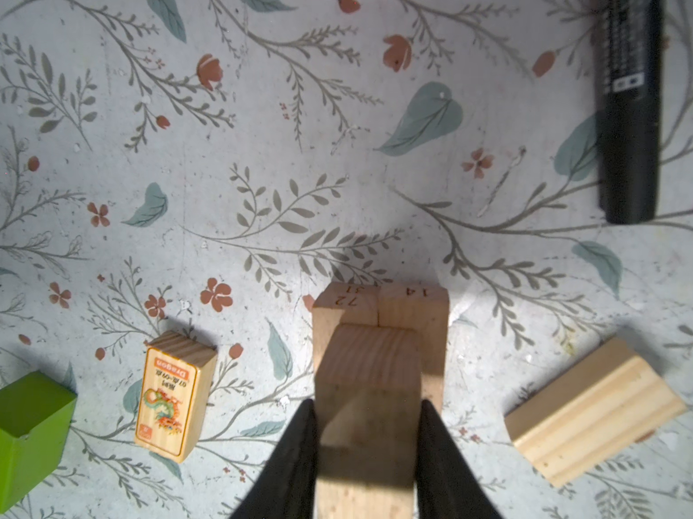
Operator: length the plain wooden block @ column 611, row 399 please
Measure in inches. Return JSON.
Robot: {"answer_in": 2.3}
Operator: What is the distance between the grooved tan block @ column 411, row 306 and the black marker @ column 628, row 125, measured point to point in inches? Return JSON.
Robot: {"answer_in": 3.5}
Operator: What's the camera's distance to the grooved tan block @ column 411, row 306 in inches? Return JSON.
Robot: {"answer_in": 4.1}
